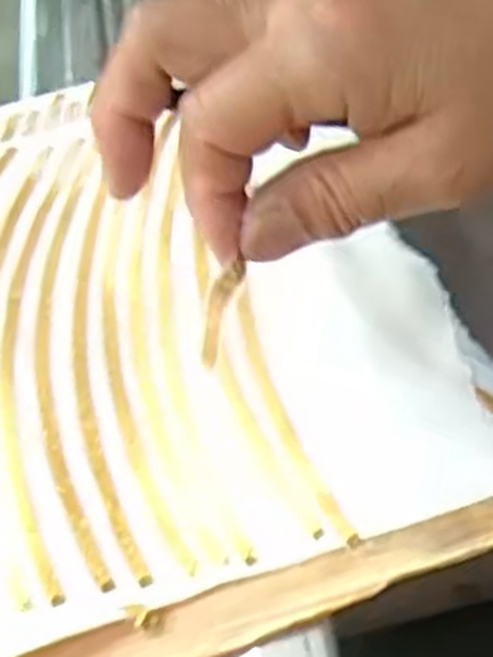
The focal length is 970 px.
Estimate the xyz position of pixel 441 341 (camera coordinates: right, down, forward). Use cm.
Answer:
(6.9, 0.5, 34.0)

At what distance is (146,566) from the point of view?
1.024ft

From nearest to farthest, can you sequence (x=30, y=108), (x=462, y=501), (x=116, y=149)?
(x=116, y=149)
(x=462, y=501)
(x=30, y=108)

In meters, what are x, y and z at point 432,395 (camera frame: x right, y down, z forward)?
(0.064, 0.023, 0.328)

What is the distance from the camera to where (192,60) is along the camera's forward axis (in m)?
0.26

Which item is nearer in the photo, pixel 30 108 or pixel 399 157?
pixel 399 157

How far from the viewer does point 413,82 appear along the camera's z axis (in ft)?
0.76

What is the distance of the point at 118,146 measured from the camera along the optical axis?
26.6 cm

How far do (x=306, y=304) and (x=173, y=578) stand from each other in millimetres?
119

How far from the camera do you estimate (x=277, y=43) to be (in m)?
0.24

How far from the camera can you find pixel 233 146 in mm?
242

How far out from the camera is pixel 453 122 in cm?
23.4

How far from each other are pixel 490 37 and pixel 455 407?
13.4 cm

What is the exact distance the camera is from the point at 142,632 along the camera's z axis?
11.87 inches

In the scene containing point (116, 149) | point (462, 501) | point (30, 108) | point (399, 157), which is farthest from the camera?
point (30, 108)

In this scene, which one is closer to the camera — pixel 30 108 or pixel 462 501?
pixel 462 501

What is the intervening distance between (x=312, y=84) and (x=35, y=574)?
18.2 centimetres

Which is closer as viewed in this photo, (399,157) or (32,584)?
(399,157)

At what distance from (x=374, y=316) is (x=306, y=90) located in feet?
0.45

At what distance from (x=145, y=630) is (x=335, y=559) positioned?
0.06 metres

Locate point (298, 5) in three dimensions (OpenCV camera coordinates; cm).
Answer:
(1.3, -7.8, 23.9)

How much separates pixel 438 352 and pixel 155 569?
12.2cm

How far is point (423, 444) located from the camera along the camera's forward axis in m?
0.32
